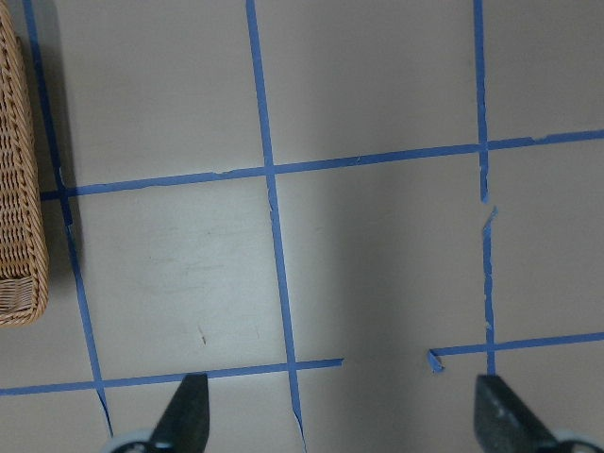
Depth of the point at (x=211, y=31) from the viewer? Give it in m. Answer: 0.476 metres
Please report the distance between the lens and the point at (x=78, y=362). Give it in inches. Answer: 21.3 inches
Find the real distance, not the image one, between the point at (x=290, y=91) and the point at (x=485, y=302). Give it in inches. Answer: 13.2 inches
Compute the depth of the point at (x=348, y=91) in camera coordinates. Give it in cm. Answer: 48.3 centimetres
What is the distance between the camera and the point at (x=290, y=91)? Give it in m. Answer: 0.484 metres
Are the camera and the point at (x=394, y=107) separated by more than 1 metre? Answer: no
